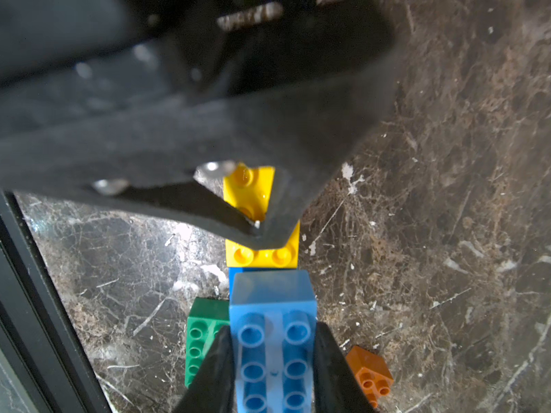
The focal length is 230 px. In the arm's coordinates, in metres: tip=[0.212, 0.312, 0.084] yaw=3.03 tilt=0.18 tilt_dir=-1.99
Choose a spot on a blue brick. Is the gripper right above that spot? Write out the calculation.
Blue brick: at (272, 310)
Spot straight below the gripper: (274, 338)
Error right in the picture ≈ -0.001 m
Error up in the picture ≈ 0.017 m
Picture right, in the arm's axes = (cos(yaw), sin(yaw)) = (cos(3.03), sin(3.03)) = (-0.994, 0.111)
Picture up, in the arm's axes = (-sin(yaw), cos(yaw)) = (-0.111, -0.994)
Move = error right × picture right + error up × picture up = -0.001 × (-0.994, 0.111) + 0.017 × (-0.111, -0.994) = (-0.001, -0.017) m
Goal = tip + move = (0.212, 0.312) + (-0.001, -0.017) = (0.211, 0.295) m
Distance to move = √((-0.001)² + (-0.017)²) = 0.017 m
Lined up (within 0.02 m)? 0.017 < 0.02, so yes
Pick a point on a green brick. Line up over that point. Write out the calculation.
Green brick: at (208, 314)
Spot straight below the gripper: (274, 338)
Error right in the picture ≈ -0.044 m
Error up in the picture ≈ -0.040 m, after correcting for the viewing angle (in raw pixels, the point is above the landing spot)
Picture right, in the arm's axes = (cos(yaw), sin(yaw)) = (cos(3.03), sin(3.03)) = (-0.994, 0.111)
Picture up, in the arm's axes = (-sin(yaw), cos(yaw)) = (-0.111, -0.994)
Move = error right × picture right + error up × picture up = -0.044 × (-0.994, 0.111) + (-0.040) × (-0.111, -0.994) = (0.048, 0.035) m
Goal = tip + move = (0.212, 0.312) + (0.048, 0.035) = (0.260, 0.347) m
Distance to move = √(0.048² + 0.035²) = 0.059 m
Lined up before the move (within 0.02 m)? 0.059 ≥ 0.02, so no
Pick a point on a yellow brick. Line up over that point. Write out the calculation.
Yellow brick: at (247, 185)
Spot straight below the gripper: (274, 338)
Error right in the picture ≈ -0.010 m
Error up in the picture ≈ 0.057 m
Picture right, in the arm's axes = (cos(yaw), sin(yaw)) = (cos(3.03), sin(3.03)) = (-0.994, 0.111)
Picture up, in the arm's axes = (-sin(yaw), cos(yaw)) = (-0.111, -0.994)
Move = error right × picture right + error up × picture up = -0.010 × (-0.994, 0.111) + 0.057 × (-0.111, -0.994) = (0.004, -0.058) m
Goal = tip + move = (0.212, 0.312) + (0.004, -0.058) = (0.216, 0.254) m
Distance to move = √(0.004² + (-0.058)²) = 0.058 m
Lined up before the move (within 0.02 m)? 0.058 ≥ 0.02, so no
